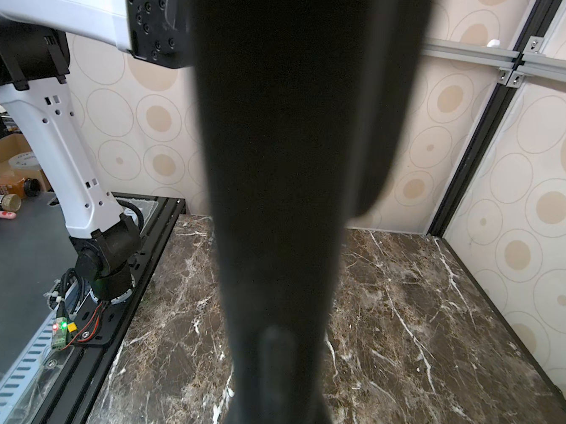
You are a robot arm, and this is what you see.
If you stretched a string from the spot at pixel (168, 57) straight to the spot at pixel (156, 401), how long would it be in cm?
40.1 centimeters
Could you estimate how far the spot at pixel (553, 268) is from the camera in cm?
About 53.4 centimeters.
So how far away from us is the spot at pixel (264, 351) in this picture in cm?
That's 4.9 centimeters.
Please verify whether the lens is less than 30 centimeters from the spot at pixel (323, 390). Return a boolean.
False
farther from camera: the spot at pixel (168, 57) or the spot at pixel (156, 401)?
The spot at pixel (156, 401) is more distant.
At what distance from the camera does the spot at pixel (101, 196) appear in cm?
40.9 centimeters from the camera.
What's the z-distance of the spot at pixel (180, 415) from the camera in cm?
That's 37.6 centimeters.
